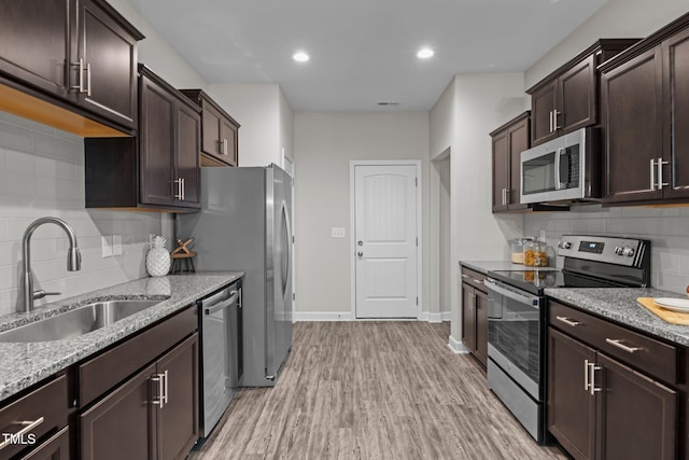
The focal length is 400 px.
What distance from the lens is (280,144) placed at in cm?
434

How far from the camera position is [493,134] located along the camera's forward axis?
3.88 meters

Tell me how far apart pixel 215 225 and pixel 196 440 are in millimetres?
1504

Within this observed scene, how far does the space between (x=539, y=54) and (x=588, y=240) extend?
180cm

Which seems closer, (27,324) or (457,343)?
(27,324)

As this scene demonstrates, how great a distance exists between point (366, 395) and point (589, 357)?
167 centimetres

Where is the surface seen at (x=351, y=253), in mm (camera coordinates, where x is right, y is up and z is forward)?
(94, -319, 5391)

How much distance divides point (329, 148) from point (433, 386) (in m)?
3.33

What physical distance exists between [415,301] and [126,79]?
14.2ft

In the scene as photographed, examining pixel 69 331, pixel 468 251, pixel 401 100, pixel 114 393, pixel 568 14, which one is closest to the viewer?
pixel 114 393

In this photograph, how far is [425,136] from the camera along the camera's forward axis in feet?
17.7

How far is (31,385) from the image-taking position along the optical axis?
1049 mm

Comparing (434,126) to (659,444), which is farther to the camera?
(434,126)

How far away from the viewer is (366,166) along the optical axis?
539cm

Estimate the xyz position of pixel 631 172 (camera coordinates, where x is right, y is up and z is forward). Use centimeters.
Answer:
(146, 29, 204)

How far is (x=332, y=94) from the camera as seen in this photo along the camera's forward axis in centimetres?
462

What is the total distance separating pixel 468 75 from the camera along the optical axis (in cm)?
404

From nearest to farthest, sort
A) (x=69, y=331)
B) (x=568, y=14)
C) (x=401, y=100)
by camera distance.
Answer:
(x=69, y=331) → (x=568, y=14) → (x=401, y=100)

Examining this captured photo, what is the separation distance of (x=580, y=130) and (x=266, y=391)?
2827 millimetres

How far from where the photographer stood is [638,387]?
1.56 m

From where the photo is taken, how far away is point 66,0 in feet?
5.11

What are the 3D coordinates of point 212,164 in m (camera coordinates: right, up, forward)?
(-1.19, 0.59, 3.61)
